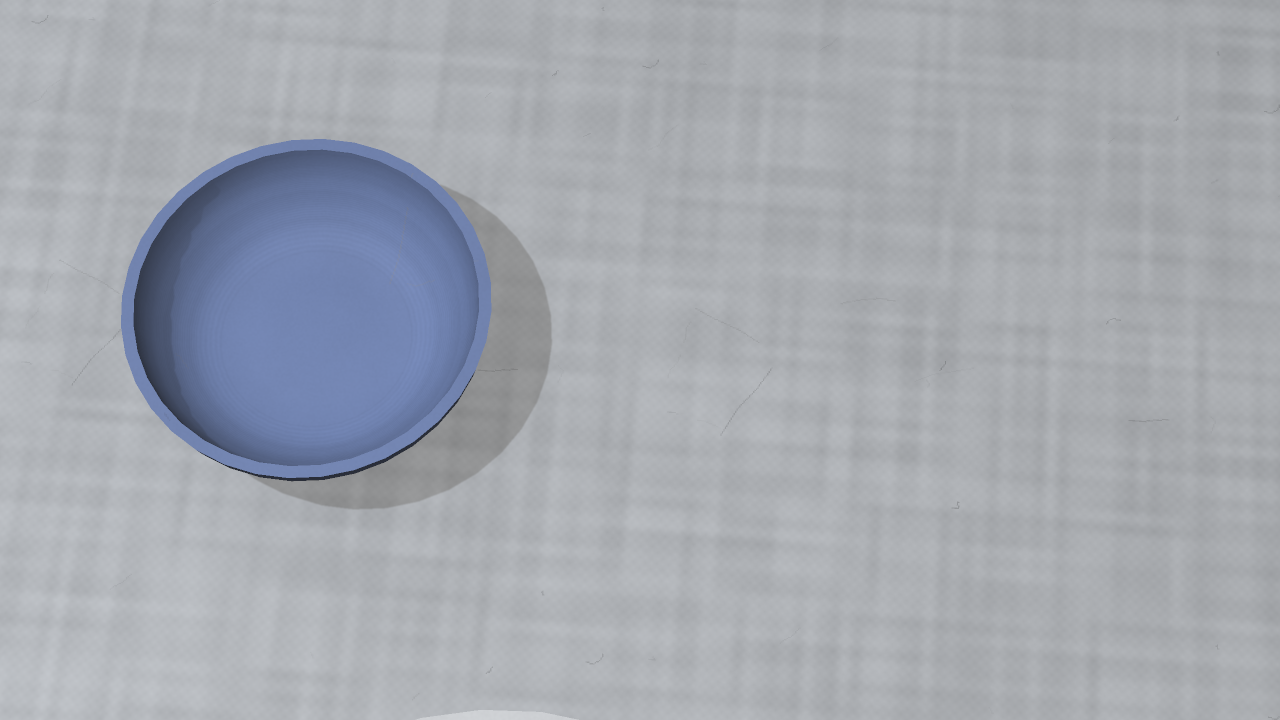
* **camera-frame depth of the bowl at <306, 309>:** 662 mm
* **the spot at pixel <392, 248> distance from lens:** 666 mm
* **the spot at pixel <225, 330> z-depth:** 660 mm
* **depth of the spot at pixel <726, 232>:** 674 mm
